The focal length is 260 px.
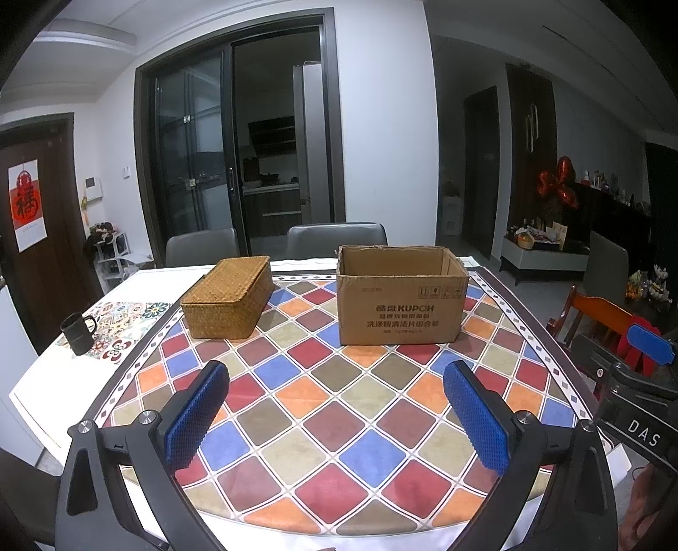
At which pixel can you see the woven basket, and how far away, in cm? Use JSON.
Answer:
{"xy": [229, 296], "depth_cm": 50.2}

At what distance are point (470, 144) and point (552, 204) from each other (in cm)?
145.8

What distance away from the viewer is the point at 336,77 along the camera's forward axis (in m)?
1.172

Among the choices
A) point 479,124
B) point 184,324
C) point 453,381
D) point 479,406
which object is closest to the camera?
point 479,406

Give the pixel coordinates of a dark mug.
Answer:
(78, 333)

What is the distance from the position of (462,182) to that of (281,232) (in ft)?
9.005

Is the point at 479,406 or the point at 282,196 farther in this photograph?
the point at 282,196

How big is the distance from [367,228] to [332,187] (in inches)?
28.55

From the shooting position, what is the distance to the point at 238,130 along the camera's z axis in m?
3.072

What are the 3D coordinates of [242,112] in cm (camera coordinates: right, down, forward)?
(-133.6, -252.1, 293.6)

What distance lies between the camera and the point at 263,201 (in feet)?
11.265

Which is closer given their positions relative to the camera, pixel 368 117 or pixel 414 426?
pixel 414 426

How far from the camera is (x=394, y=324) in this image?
460mm

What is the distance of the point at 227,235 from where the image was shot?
1016 millimetres

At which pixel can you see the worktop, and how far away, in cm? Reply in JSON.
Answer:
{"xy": [348, 428], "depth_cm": 33.1}

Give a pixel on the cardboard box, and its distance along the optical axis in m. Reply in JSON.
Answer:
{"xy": [401, 296], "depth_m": 0.430}

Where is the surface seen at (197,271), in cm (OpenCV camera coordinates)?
(-52.8, -6.4, 89.3)

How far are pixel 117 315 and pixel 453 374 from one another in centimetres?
92.1

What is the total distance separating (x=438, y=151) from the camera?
1353 millimetres

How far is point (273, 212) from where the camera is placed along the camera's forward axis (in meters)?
3.492

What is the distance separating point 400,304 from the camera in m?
0.437
